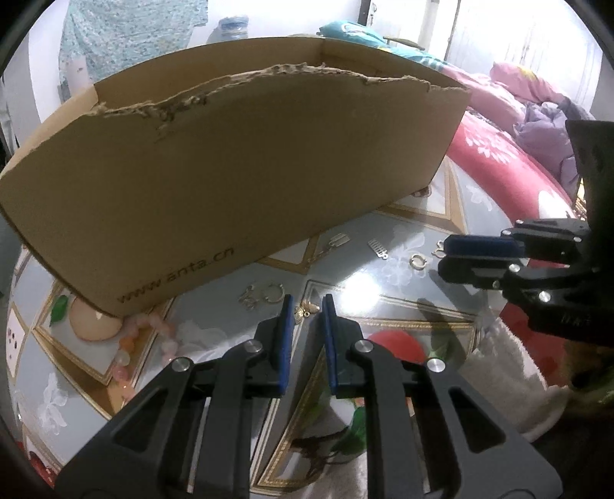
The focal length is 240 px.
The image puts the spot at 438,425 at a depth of 0.044 m.
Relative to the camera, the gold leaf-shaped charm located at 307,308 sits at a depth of 0.131 m.
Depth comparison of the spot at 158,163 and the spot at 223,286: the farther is the spot at 223,286.
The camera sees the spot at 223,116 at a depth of 0.066 m.
